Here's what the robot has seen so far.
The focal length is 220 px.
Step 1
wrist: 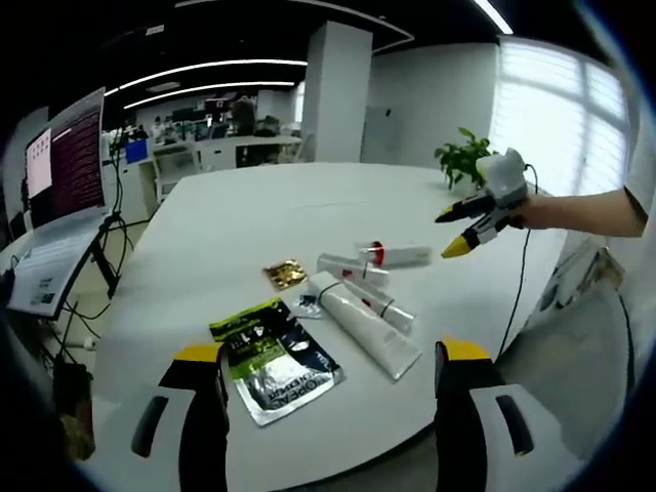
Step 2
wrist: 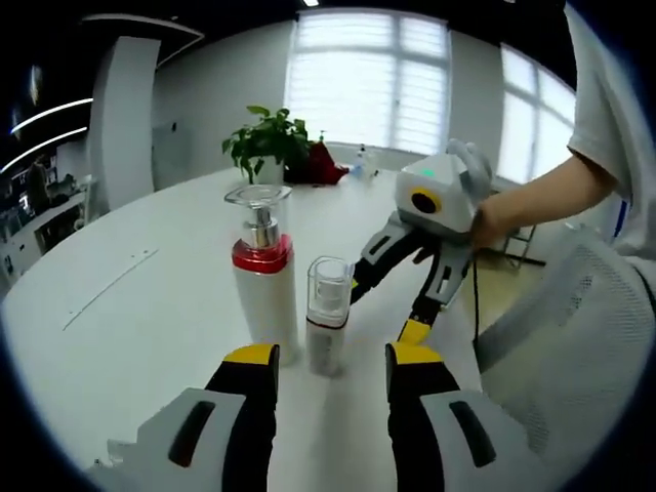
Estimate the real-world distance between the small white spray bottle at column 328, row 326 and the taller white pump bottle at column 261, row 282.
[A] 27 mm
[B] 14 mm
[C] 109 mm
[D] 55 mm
D
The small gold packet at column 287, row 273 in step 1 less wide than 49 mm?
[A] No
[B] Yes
A
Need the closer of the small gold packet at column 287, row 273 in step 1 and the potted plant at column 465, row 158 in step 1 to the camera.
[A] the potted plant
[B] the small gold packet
B
